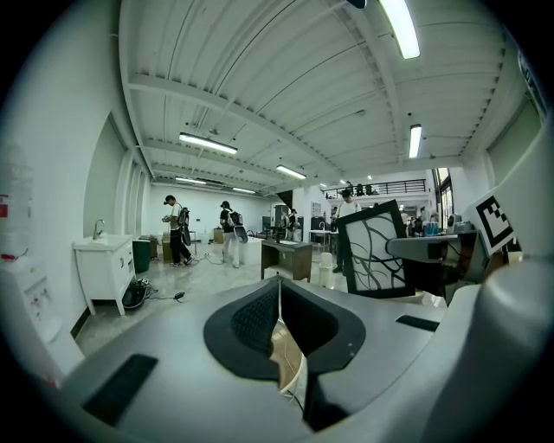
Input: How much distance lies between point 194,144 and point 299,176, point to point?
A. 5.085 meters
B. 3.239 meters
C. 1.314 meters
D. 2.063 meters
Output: B. 3.239 meters
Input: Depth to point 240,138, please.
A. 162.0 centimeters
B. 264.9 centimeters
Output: B. 264.9 centimeters
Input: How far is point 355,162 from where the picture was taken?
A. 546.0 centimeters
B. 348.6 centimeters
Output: B. 348.6 centimeters
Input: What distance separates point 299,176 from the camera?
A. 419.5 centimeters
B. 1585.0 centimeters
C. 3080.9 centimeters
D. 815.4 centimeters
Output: A. 419.5 centimeters
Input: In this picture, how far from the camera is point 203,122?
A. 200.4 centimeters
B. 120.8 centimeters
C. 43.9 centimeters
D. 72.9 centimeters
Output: A. 200.4 centimeters
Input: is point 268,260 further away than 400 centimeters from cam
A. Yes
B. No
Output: B. No
